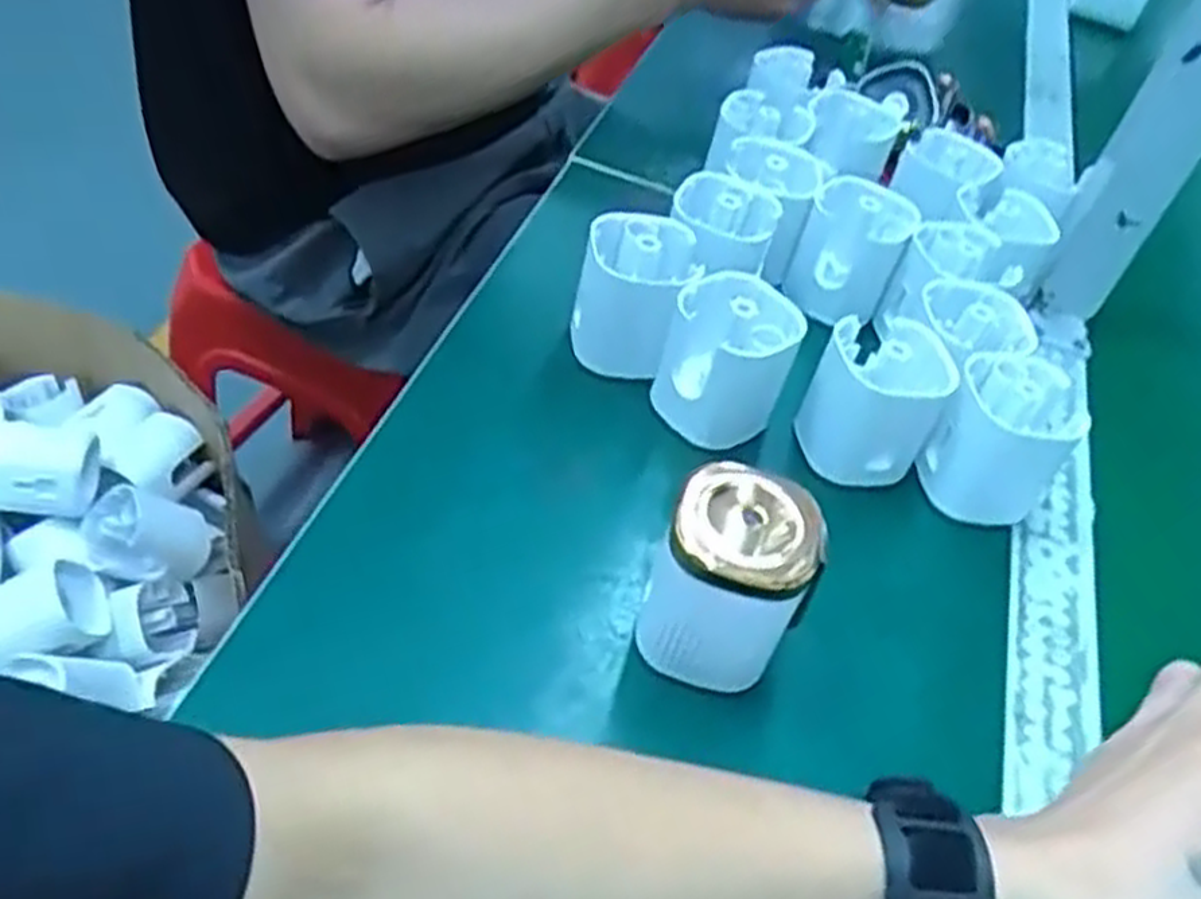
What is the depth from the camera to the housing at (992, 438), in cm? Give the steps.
Edge pixels: (1046, 358), (962, 522)
Real size across the view ≈ 8.9 cm
Size in the image = √((1046 − 962)² + (522 − 358)²) = 184 px
Focal length ≈ 1040 px
Depth = focal length × real size ÷ size in the image = 1040 × 8.9 ÷ 184 = 50.3 cm
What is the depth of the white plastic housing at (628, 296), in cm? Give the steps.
Edge pixels: (654, 214), (618, 379)
Real size across the view ≈ 8.6 cm
Size in the image = √((654 − 618)² + (379 − 214)²) = 169 px
Depth = focal length × real size ÷ size in the image = 1040 × 8.6 ÷ 169 = 52.9 cm
